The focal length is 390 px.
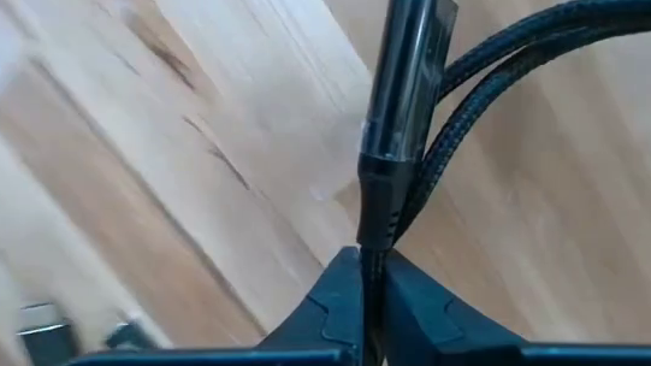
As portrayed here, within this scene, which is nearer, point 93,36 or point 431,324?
point 431,324

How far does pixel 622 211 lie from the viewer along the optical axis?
0.380 ft

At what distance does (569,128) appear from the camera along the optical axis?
0.371ft

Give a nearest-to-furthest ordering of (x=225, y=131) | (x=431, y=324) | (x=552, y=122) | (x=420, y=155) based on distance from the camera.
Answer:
(x=431, y=324) → (x=420, y=155) → (x=552, y=122) → (x=225, y=131)

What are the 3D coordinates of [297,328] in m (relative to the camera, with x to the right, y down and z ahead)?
(-0.004, 0.023, 0.062)

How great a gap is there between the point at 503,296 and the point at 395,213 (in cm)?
7.2

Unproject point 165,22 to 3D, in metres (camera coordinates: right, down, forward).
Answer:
(-0.053, -0.053, 0.132)

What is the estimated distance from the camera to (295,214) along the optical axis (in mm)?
141

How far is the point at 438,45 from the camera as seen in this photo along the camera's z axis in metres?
0.08

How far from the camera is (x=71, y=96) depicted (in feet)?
0.49

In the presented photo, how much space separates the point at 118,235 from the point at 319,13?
119 millimetres

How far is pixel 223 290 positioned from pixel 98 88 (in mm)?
90

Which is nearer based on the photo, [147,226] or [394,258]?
[394,258]

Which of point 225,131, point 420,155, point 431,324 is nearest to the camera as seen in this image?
point 431,324

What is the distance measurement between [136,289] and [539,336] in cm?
16.2

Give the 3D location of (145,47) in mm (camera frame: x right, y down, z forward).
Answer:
(-62, -46, 136)

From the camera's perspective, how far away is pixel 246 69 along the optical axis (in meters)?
0.13

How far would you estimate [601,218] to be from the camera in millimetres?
118

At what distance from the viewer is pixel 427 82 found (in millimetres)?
80

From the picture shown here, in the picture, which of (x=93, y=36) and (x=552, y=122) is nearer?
(x=552, y=122)

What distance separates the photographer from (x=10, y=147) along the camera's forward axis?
0.16 meters

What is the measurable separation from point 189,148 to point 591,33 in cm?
12.4

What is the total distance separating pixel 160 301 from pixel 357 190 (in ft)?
0.33
